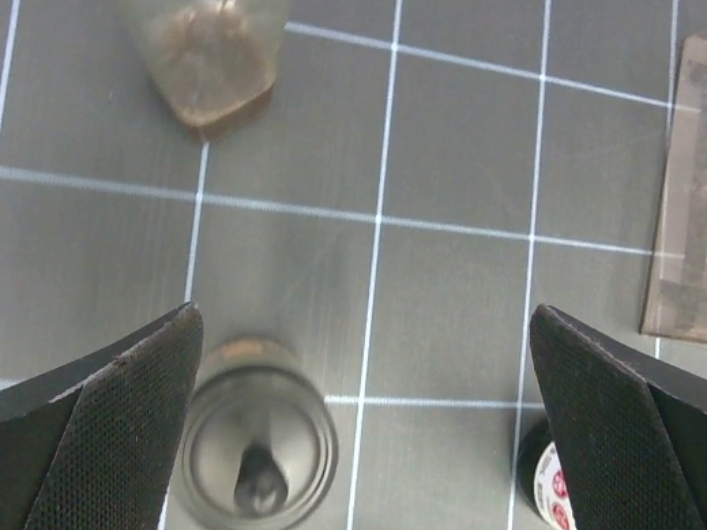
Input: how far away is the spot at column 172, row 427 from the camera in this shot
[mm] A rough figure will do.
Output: 131 millimetres
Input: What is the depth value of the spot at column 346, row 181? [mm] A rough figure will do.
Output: 319 millimetres
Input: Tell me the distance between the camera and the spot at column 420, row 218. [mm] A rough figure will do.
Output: 328 millimetres
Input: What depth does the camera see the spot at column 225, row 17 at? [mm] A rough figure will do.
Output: 304 millimetres
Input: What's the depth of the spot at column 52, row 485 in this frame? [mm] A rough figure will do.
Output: 83 millimetres
